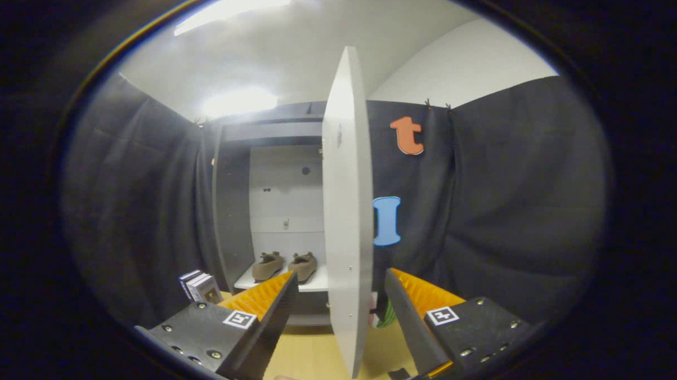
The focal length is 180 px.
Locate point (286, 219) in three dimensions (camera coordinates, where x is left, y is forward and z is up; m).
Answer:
(0.249, 0.845, -0.159)

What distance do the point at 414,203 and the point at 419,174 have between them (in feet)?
0.753

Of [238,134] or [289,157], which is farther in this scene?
[289,157]

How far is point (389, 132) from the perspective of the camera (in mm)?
1133

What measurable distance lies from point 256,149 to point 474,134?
1309 millimetres

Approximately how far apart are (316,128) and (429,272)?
136.2 cm

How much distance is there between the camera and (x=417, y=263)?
115.0 cm

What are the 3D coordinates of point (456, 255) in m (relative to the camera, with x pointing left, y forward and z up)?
(-0.802, 0.986, -0.496)

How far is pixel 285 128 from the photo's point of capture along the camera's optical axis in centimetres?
59.0

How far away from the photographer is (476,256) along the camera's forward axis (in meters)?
0.821

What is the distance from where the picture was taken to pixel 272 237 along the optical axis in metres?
0.828

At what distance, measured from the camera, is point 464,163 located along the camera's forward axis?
1004mm

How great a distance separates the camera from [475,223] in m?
0.887

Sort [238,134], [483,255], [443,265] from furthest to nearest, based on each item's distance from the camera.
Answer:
[443,265], [483,255], [238,134]

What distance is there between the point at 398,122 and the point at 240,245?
1.226 meters

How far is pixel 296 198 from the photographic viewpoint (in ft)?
2.815

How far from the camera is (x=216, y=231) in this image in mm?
478

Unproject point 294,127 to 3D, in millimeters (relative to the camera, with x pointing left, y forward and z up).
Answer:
(155, 595, 251)

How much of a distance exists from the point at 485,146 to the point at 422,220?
2.350ft

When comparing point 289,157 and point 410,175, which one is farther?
point 410,175

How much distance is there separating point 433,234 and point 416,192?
0.379 meters

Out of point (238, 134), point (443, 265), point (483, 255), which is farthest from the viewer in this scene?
point (443, 265)

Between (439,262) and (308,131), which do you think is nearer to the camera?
(308,131)
